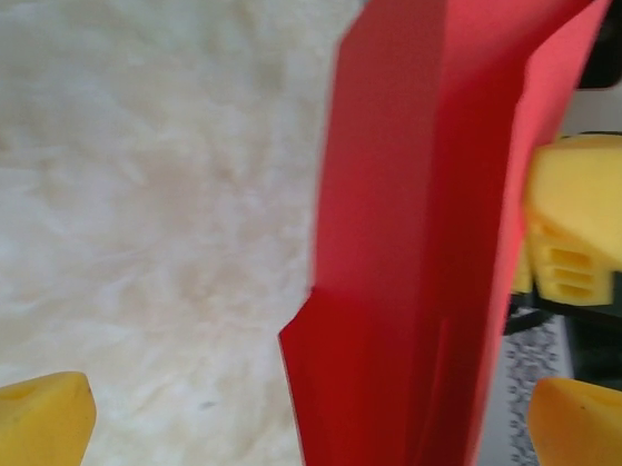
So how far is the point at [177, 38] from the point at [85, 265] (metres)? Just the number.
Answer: 0.149
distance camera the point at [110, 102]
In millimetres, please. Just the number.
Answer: 215
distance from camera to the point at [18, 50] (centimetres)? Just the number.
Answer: 17.4
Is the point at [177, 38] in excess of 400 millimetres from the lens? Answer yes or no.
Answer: no
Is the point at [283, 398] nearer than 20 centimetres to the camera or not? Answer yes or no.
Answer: no
